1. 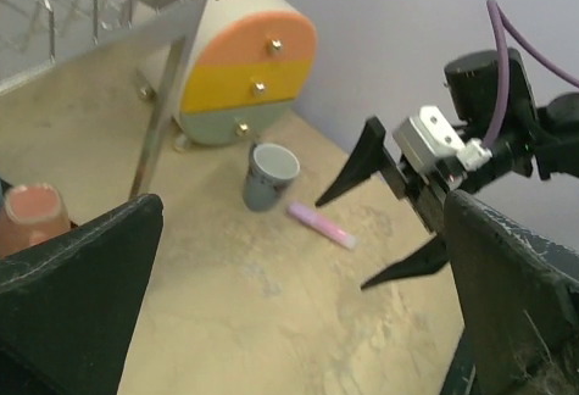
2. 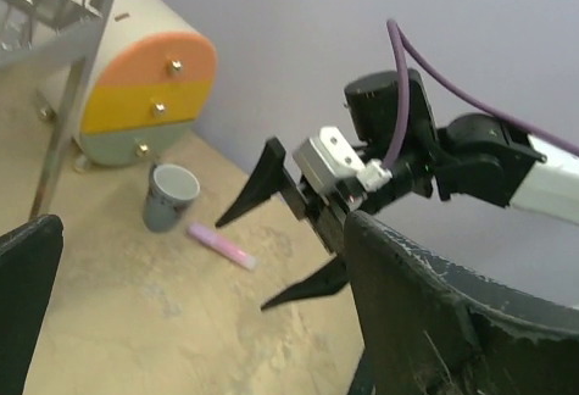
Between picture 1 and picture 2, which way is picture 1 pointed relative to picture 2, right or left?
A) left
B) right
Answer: A
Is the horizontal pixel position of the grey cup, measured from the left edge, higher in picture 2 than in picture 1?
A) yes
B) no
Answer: B
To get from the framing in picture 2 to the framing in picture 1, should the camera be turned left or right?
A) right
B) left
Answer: B
